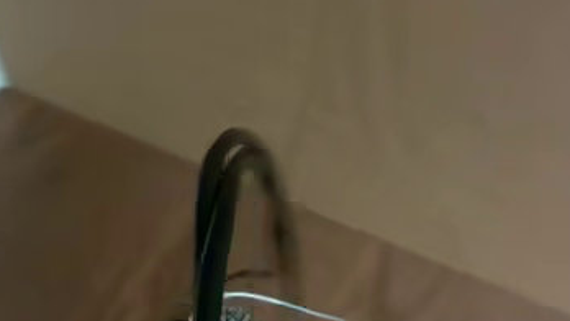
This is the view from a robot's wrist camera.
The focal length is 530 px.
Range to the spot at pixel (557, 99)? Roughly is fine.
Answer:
40 cm.
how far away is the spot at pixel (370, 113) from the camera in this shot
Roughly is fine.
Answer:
47 cm.
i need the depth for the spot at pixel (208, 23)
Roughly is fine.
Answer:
46 cm.
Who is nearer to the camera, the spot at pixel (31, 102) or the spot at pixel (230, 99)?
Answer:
The spot at pixel (230, 99).
